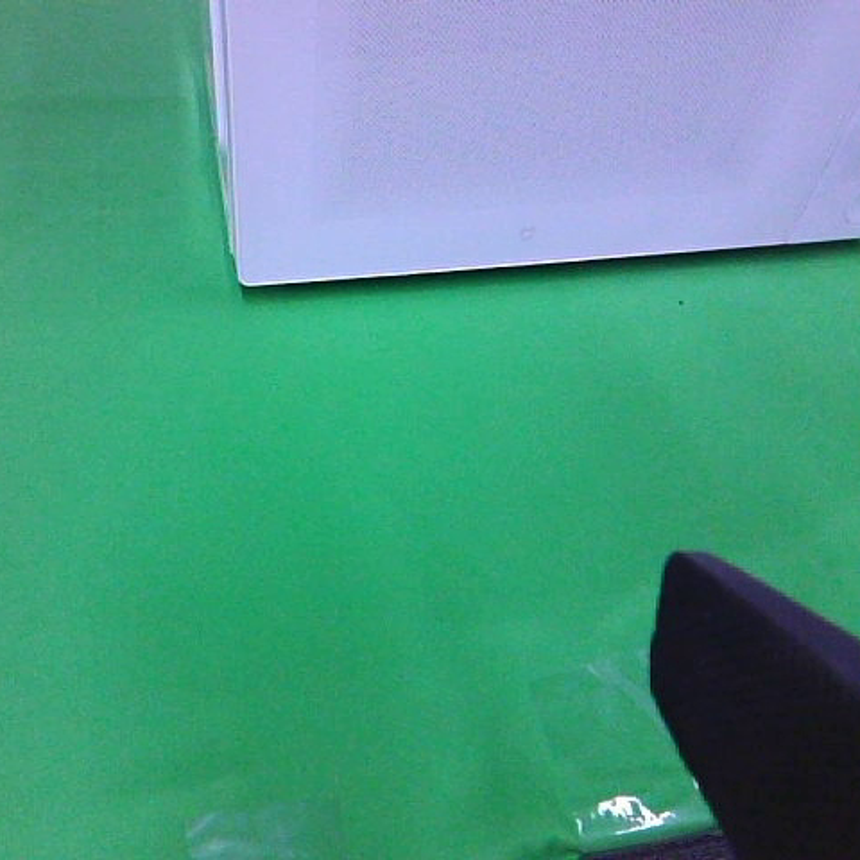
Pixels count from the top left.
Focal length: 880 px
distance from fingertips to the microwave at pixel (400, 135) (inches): 14.3
